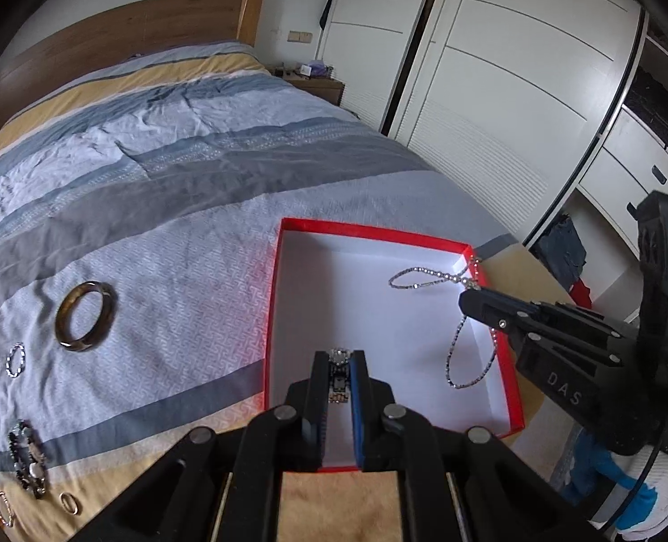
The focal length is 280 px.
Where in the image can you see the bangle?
[85,316]

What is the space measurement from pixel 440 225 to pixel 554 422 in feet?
0.976

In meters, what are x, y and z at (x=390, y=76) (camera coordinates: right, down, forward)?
(0.284, -1.015, 1.143)

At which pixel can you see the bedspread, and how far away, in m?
(173, 219), 0.269 m

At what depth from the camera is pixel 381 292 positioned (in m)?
0.264

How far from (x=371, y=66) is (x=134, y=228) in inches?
59.56

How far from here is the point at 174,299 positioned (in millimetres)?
211

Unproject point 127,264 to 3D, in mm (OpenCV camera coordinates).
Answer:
(-208, -10, 220)

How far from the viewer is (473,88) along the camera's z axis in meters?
0.837

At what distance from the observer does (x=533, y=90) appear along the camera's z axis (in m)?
0.636

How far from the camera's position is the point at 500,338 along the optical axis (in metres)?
0.216

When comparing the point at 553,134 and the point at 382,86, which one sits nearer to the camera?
the point at 553,134

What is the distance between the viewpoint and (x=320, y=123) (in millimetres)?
542

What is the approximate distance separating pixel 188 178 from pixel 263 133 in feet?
0.679

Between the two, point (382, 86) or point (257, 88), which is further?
point (382, 86)

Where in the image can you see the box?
[504, 366]

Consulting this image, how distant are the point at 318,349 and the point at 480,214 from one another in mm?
385

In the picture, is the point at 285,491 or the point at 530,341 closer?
the point at 530,341

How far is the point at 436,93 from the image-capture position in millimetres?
1000

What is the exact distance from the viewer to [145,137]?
41.1 centimetres
